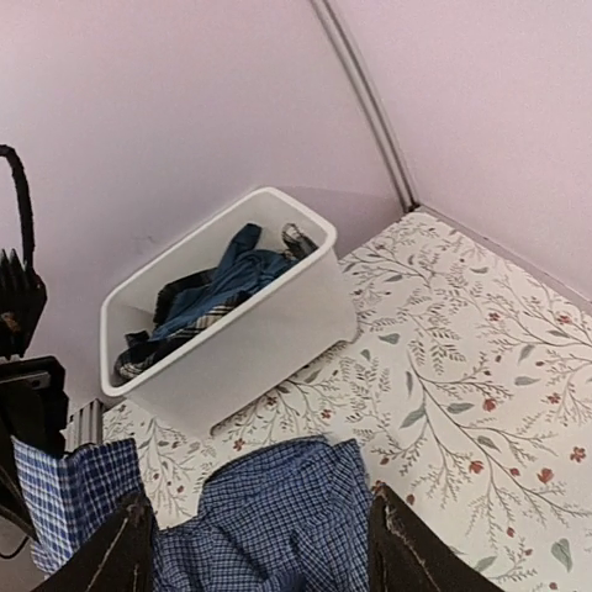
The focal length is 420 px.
Q1. How far ahead, along the approach direction, is the floral cloth at pixel (486, 400) from the gripper fingers? Answer in cm. Digits only.
A1. 25.3

Q2. can u tell if the floral cloth at pixel (486, 400) is left or right of gripper
A2. right

